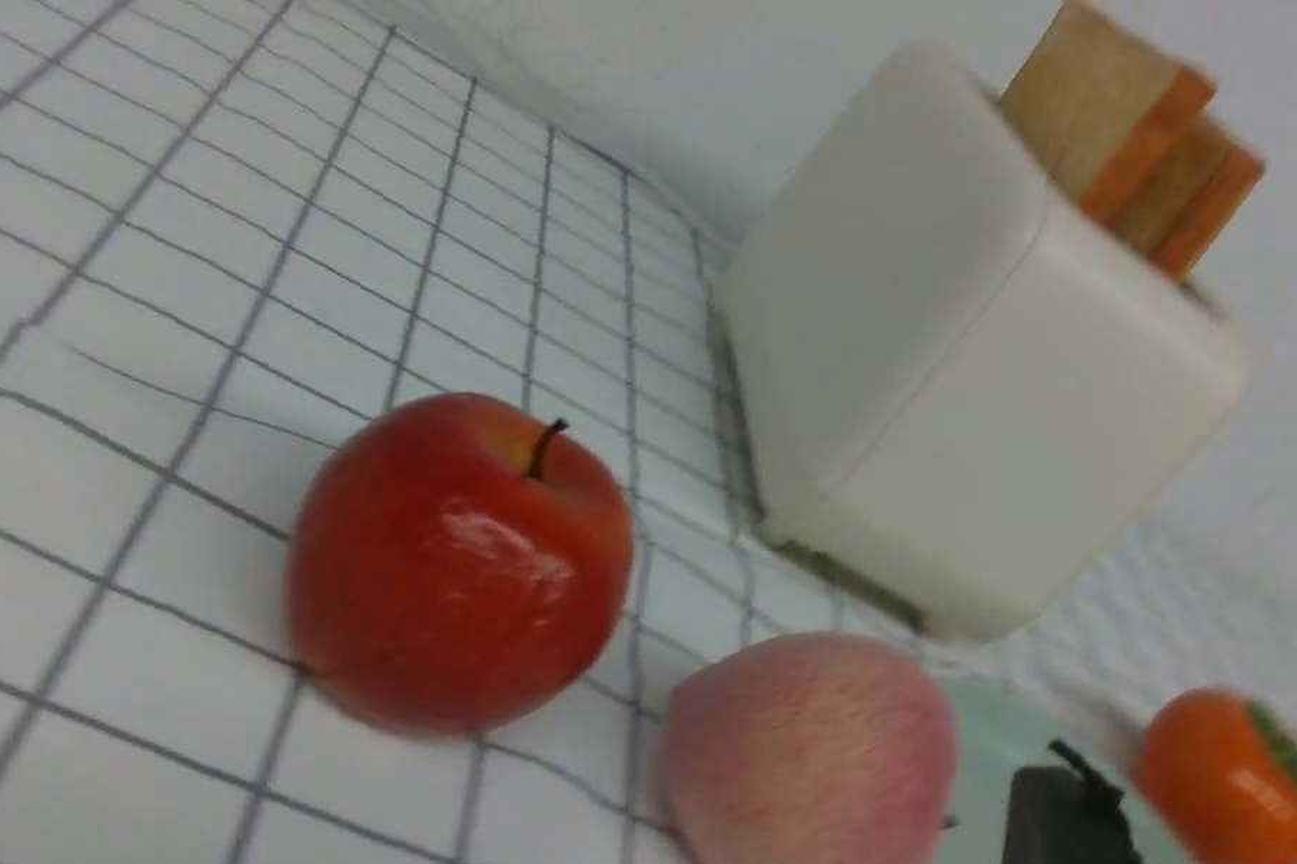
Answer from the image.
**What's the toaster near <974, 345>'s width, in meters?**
Approximately 0.160 m

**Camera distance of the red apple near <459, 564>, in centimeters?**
Approximately 26.9 cm

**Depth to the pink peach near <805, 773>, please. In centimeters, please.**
Approximately 31.1 cm

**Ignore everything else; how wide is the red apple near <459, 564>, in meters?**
Approximately 0.074 m

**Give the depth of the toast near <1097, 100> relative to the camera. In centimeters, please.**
Approximately 48.7 cm

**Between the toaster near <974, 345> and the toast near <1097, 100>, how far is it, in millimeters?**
Approximately 120 mm

